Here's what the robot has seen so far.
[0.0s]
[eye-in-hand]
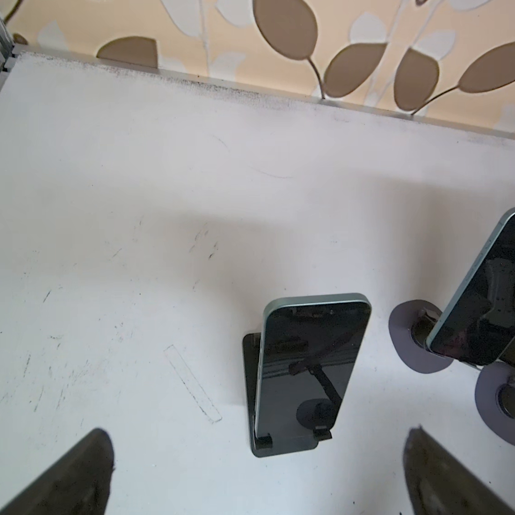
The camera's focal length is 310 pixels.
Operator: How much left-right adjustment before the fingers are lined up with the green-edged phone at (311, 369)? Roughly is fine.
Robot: With respect to the gripper tips, the lateral displacement of the green-edged phone at (311, 369) is 39 millimeters right.
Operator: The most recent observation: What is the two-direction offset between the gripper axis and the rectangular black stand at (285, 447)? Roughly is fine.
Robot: Aiming the tool tip at the rectangular black stand at (285, 447) without moving forward requires 25 millimeters right and 195 millimeters down.
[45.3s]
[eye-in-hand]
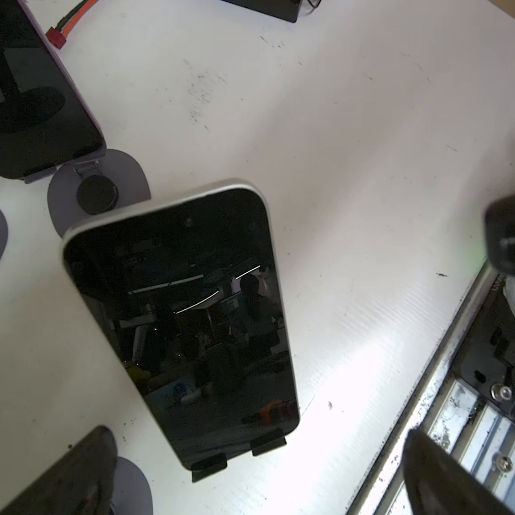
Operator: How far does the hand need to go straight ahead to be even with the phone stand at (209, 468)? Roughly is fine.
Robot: Along the tool axis, the phone stand at (209, 468) sits beyond the tool tip by 46 millimeters.
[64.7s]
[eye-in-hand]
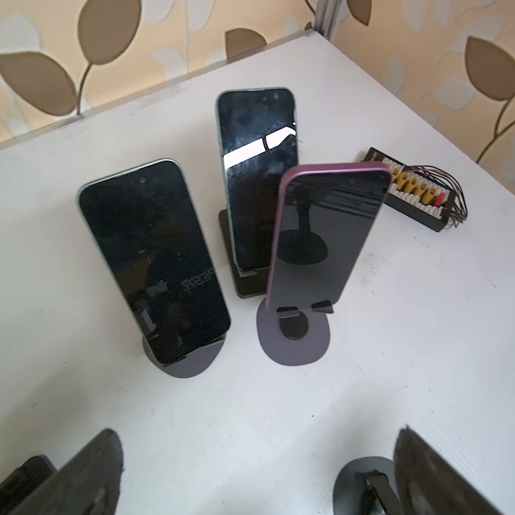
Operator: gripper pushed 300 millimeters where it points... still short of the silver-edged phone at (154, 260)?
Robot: nope
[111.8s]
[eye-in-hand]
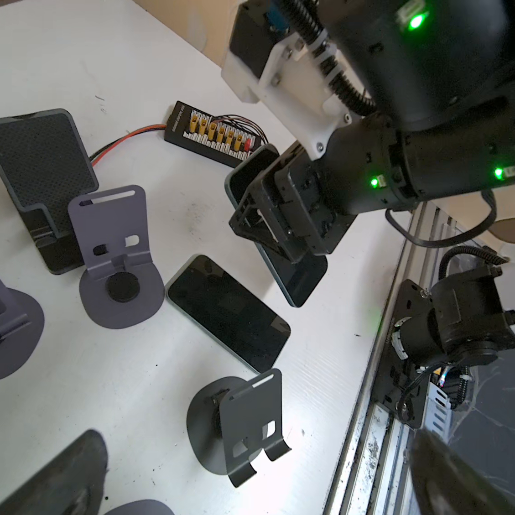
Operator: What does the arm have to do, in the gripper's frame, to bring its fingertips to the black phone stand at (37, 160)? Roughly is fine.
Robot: The TCP reaches the black phone stand at (37, 160) after a tool-frame translation of 186 millimeters left, 50 millimeters up and 206 millimeters forward.
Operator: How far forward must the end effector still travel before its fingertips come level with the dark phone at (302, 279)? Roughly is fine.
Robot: Ignoring sideways offset, the dark phone at (302, 279) is ahead of the fingertips along the gripper's pointing direction by 221 millimeters.
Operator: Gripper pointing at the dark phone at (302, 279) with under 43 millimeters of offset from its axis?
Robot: nope
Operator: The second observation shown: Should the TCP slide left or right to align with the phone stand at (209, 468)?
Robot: Aligning the TCP with the phone stand at (209, 468) requires a shift to the left.
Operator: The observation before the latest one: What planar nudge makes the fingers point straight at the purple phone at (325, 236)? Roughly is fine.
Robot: To center the purple phone at (325, 236) on the tool axis, the gripper moves 47 millimeters right and 9 millimeters up.
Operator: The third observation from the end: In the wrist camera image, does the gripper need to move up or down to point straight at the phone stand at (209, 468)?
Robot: Going by the hand-eye camera, the hand must shift toward the phone stand at (209, 468) down.
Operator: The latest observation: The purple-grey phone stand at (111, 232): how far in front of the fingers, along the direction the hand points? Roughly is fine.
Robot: The purple-grey phone stand at (111, 232) lies ahead of the gripper tips, along the gripper axis, by 190 millimeters.
